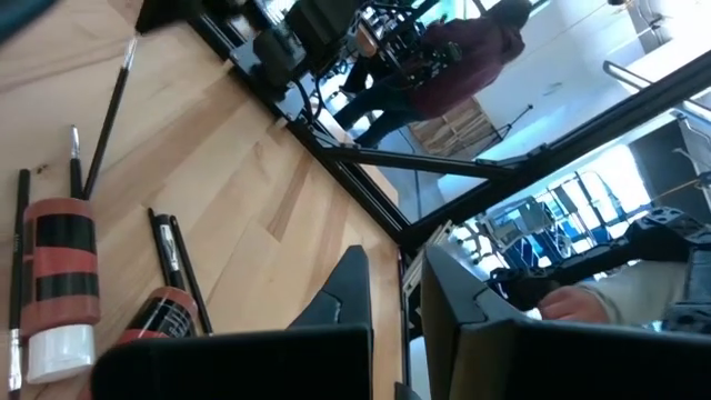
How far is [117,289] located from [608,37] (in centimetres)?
480.7

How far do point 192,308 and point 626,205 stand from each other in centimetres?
528.0

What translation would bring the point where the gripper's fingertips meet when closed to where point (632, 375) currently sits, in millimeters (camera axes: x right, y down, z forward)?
(17, -2, -74)

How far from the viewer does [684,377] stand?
36mm

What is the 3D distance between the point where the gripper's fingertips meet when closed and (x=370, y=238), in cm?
48.8

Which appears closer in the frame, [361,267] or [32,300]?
[361,267]

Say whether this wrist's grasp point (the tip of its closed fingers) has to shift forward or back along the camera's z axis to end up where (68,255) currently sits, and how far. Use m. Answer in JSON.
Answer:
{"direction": "forward", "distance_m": 0.090}

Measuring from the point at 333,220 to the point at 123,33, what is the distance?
33.1cm

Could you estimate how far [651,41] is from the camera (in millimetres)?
3644

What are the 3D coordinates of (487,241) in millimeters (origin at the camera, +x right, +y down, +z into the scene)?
(1542, 454, 4286)

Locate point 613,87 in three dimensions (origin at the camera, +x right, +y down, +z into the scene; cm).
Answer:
(278.2, -126.5, 386.8)

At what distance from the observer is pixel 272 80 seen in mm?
537

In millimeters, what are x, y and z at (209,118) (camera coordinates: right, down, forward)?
(-174, -100, 419)

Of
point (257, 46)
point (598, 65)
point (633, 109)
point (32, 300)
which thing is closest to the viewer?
point (32, 300)

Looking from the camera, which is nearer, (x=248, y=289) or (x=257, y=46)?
(x=257, y=46)

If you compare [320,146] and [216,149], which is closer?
[216,149]

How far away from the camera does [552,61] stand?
154.62 inches

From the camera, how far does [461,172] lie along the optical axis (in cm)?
57.7

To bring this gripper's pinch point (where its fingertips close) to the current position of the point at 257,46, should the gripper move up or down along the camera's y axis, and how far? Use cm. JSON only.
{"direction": "up", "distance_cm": 14.0}

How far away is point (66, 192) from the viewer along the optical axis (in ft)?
0.815

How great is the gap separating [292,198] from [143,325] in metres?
0.271

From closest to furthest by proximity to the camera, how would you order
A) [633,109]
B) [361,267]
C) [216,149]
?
[361,267]
[216,149]
[633,109]

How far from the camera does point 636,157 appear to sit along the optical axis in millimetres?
4311

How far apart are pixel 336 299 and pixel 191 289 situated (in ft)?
0.836

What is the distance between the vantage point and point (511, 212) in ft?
14.356

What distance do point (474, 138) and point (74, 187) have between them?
496.3cm

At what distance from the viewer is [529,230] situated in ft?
14.314
